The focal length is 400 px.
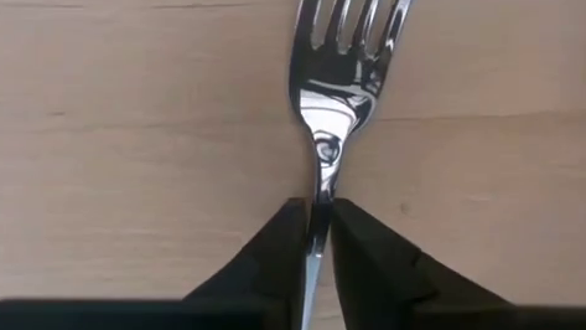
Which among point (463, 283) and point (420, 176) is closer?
point (463, 283)

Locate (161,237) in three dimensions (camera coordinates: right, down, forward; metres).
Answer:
(-0.029, 0.016, 0.088)

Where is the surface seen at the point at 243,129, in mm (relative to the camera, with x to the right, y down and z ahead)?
(-10, -7, 84)

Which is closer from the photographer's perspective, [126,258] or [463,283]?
[463,283]

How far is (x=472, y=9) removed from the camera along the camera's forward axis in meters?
0.083

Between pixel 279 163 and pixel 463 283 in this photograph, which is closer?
pixel 463 283

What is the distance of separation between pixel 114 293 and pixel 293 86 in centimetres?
6.2

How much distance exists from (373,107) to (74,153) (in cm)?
6.4

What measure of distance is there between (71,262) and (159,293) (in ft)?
0.068

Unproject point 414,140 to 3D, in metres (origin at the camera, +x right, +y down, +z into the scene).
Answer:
(0.027, -0.005, 0.089)

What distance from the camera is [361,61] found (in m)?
0.084

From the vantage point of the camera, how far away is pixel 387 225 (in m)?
0.094

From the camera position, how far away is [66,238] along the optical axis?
0.289 ft

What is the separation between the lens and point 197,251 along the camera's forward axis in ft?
0.296

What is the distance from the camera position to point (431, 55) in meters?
0.084

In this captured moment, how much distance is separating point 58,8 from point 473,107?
8.9 centimetres

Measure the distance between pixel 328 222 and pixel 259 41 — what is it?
0.140ft

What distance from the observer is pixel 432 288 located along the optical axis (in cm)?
6.2

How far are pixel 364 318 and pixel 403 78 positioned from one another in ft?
0.161

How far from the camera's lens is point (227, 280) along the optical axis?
0.205 ft

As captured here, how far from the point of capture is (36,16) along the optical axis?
0.252 feet
